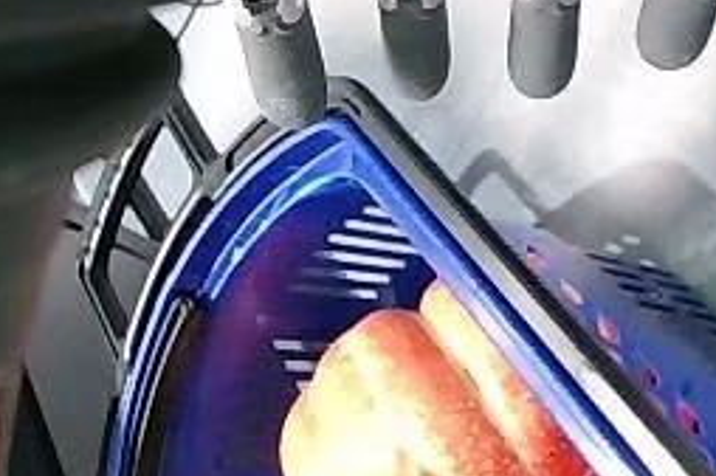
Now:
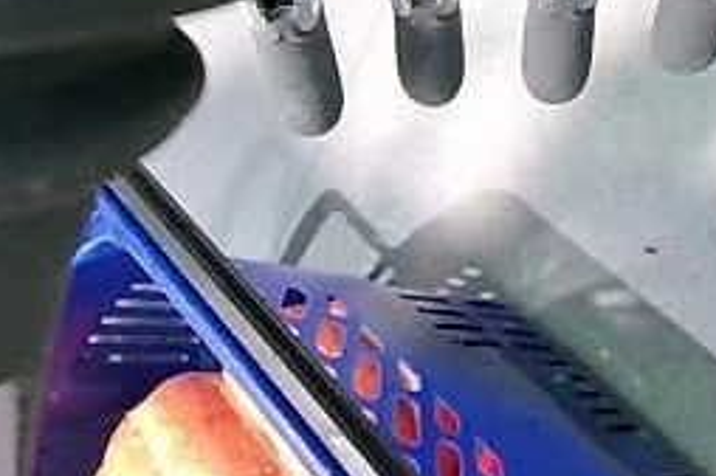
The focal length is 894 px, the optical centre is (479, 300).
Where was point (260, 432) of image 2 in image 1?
[465, 369]
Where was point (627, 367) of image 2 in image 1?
out of view
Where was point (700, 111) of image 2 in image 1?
out of view
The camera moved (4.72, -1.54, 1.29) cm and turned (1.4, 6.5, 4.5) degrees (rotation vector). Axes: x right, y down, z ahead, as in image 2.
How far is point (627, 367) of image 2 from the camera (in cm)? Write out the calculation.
Match in image 1: out of view, so can't triangulate
Estimated depth: about 66.9 cm
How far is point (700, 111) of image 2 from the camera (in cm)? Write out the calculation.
Match in image 1: out of view, so can't triangulate
Estimated depth: about 64.2 cm
